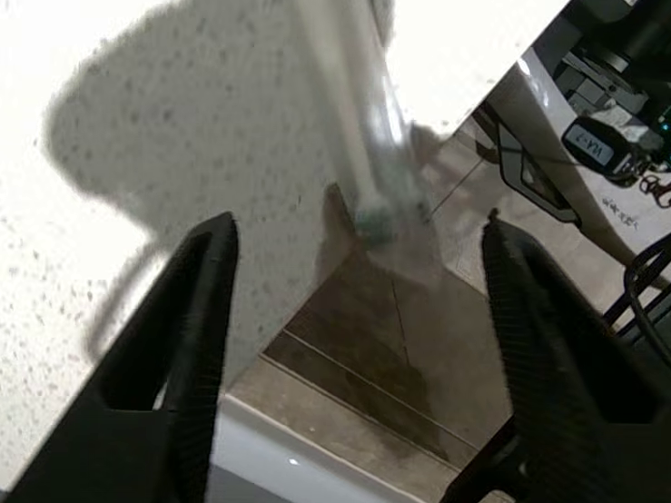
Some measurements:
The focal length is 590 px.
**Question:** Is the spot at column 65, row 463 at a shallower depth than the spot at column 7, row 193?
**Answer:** yes

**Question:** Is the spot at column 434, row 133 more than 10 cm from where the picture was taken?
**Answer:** yes

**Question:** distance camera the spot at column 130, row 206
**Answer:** 23.0 cm

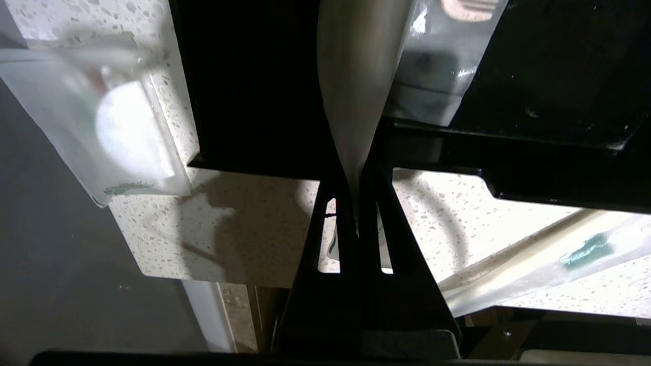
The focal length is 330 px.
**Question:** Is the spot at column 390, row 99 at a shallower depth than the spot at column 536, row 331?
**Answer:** yes

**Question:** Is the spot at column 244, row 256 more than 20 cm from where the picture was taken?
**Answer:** yes

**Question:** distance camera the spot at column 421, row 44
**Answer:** 14.3 cm

